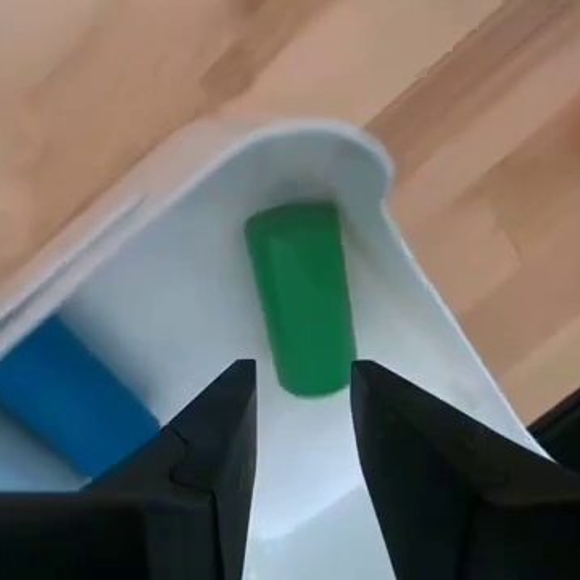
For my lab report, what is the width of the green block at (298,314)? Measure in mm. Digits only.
28
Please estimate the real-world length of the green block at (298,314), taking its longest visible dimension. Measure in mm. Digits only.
66
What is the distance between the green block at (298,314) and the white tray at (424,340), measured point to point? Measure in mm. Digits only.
80
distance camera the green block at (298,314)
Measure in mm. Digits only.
169
